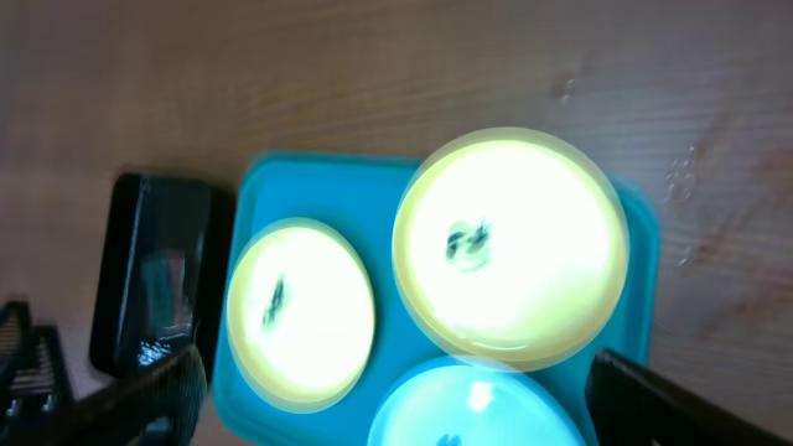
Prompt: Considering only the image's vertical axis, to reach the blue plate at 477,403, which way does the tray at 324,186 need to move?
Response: Down.

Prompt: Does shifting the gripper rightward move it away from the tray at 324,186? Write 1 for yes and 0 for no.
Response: 1

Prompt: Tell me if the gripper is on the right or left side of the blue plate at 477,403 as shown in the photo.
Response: Left.

